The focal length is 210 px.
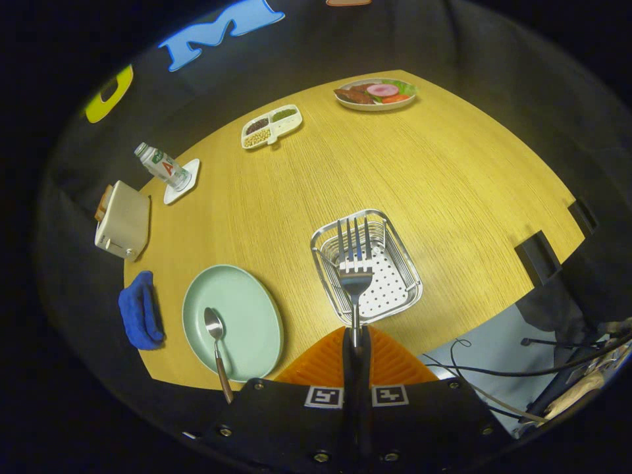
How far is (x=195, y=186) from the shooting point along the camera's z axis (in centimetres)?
47.8

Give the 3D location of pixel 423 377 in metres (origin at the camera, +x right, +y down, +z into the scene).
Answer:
(0.043, 0.073, 0.064)

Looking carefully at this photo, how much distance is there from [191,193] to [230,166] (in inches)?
5.26

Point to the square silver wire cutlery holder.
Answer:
(387, 283)

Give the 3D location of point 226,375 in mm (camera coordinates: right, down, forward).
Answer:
(-160, 245, 241)

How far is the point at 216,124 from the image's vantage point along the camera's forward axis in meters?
0.540

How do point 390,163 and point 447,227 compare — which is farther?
point 390,163

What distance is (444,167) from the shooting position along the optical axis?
0.280 m

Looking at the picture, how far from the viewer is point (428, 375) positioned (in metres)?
0.065

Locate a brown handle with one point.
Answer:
(223, 378)

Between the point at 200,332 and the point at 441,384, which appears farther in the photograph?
the point at 200,332

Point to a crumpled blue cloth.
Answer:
(140, 309)

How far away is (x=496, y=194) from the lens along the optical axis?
230 millimetres

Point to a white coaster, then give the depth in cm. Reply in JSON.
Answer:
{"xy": [193, 171], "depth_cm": 49.4}

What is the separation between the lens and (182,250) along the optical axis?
1.294 feet

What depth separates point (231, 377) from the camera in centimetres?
23.8

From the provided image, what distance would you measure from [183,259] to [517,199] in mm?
632

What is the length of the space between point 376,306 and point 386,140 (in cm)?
32.9

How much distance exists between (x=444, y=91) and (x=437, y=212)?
484 millimetres

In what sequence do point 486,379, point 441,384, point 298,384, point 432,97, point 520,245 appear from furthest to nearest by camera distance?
point 486,379 > point 432,97 > point 520,245 > point 298,384 > point 441,384

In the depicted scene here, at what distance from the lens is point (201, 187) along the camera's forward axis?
46.7cm
